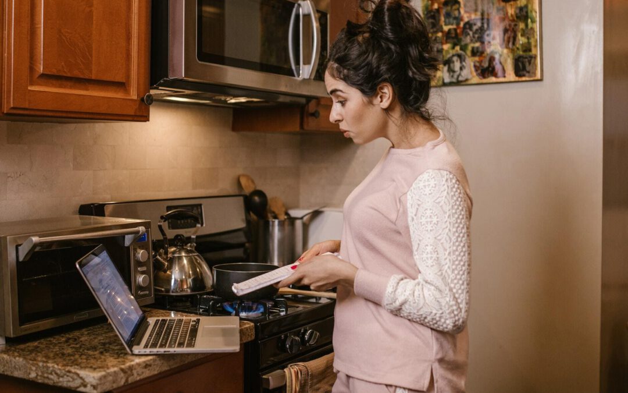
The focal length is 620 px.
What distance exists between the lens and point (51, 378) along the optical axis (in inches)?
51.3

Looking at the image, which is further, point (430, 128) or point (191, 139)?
point (191, 139)

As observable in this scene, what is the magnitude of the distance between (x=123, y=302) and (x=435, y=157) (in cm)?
81

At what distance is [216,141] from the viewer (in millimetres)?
2504

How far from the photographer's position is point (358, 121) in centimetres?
139

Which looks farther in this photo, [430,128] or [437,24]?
[437,24]

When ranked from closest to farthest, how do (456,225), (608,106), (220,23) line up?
(456,225), (220,23), (608,106)

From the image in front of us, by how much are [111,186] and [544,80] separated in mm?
1636

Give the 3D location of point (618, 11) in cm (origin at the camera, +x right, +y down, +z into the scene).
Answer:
(111, -67, 227)

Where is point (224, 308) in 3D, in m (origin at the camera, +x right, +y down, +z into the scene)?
(-0.27, 0.33, 1.84)

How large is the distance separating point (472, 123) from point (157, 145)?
49.6 inches

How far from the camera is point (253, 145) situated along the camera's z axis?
2.69 metres

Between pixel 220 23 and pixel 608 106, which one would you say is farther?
pixel 608 106

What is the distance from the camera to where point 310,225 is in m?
2.79

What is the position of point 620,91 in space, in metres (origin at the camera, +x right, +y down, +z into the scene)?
(1.12, -0.38, 2.27)

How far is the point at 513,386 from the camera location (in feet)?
8.15

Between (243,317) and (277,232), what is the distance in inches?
31.9

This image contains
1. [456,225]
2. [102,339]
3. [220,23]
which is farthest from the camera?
[220,23]

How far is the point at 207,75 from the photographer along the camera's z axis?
1818 millimetres

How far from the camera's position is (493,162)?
2504 mm

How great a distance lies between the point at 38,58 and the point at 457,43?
1.66 m

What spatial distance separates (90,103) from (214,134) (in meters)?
0.90

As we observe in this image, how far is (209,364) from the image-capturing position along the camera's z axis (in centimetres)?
157
